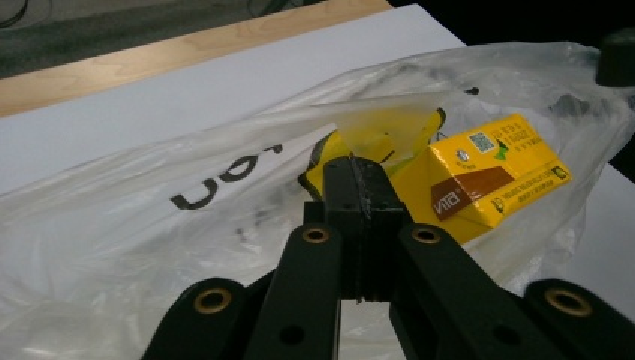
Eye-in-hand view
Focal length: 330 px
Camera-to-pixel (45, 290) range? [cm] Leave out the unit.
16.8
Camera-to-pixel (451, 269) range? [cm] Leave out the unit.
6.4
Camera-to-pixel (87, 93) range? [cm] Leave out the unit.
25.7
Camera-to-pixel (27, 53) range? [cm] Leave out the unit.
105.7
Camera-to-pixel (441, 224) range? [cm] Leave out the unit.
13.8
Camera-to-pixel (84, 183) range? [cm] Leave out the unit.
20.1
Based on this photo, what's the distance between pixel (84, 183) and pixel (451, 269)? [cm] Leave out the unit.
22.0
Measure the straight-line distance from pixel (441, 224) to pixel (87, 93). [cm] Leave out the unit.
27.9
